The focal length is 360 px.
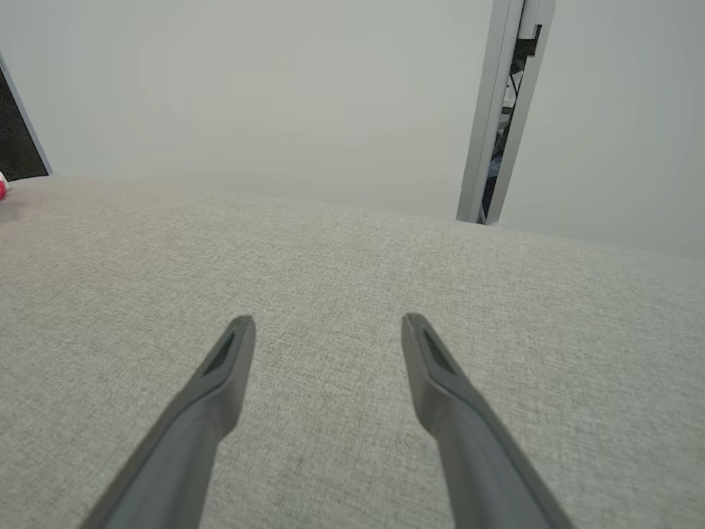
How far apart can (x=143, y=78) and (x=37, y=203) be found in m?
0.406

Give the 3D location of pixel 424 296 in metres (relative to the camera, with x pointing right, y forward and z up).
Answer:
(0.041, 0.214, -0.019)

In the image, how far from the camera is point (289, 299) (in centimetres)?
20.6

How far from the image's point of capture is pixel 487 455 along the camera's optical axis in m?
0.066

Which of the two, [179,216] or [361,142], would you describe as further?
[361,142]

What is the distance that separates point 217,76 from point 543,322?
635 millimetres

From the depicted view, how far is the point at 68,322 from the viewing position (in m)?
0.186

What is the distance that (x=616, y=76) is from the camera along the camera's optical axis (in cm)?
47.1

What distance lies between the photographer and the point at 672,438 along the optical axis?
14.0 cm

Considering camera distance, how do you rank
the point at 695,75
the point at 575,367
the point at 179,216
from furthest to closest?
the point at 695,75
the point at 179,216
the point at 575,367

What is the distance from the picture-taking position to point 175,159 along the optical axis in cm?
72.9

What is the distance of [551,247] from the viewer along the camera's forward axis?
0.957ft

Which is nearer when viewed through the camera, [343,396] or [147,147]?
[343,396]

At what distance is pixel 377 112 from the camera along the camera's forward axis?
57.2 cm

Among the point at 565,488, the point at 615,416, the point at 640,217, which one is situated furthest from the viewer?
the point at 640,217

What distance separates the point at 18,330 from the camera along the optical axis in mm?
180

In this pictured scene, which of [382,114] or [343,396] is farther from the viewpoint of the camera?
[382,114]

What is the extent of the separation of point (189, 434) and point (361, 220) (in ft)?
0.890

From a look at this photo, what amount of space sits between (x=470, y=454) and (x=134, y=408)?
0.138 meters

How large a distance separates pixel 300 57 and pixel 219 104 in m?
0.176

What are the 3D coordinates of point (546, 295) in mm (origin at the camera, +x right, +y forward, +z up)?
(113, 221, -19)

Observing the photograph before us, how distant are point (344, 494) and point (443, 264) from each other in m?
0.168

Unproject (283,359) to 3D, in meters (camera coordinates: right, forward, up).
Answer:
(-0.033, 0.166, -0.045)
